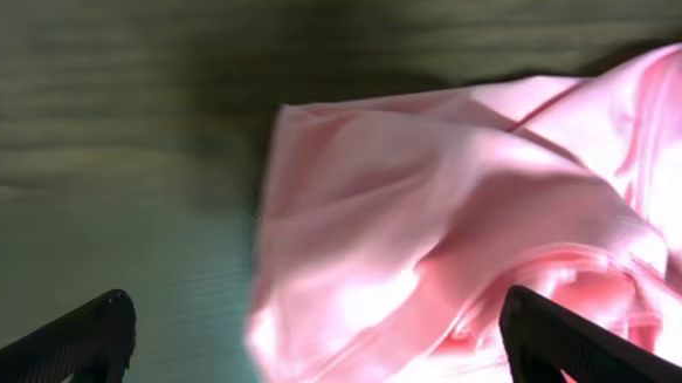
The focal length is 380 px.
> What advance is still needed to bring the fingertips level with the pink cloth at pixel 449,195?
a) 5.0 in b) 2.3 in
b
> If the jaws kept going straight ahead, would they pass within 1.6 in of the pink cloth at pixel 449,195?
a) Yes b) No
b
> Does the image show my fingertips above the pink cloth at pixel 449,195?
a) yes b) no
b
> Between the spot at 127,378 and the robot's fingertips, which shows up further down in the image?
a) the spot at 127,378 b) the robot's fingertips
a
